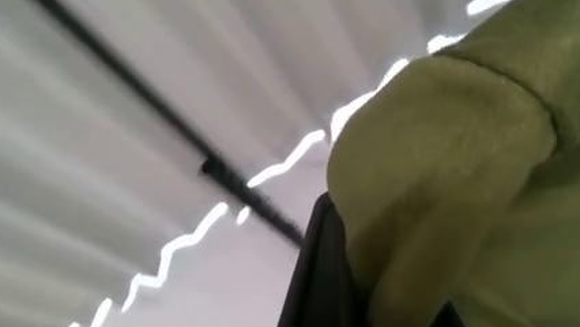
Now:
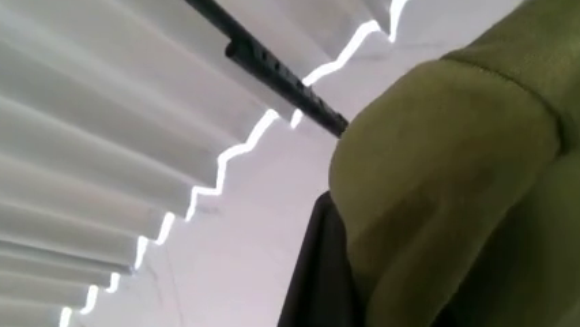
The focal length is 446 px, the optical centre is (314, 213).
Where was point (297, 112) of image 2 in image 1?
[244, 209]
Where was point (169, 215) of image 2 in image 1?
[106, 302]
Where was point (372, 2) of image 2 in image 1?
[317, 115]
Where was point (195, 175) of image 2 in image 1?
[138, 264]
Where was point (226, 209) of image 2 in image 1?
[167, 300]
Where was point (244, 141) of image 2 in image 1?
[191, 232]
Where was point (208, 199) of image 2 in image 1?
[149, 290]
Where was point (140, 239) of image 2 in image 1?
[71, 326]
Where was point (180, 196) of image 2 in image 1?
[119, 286]
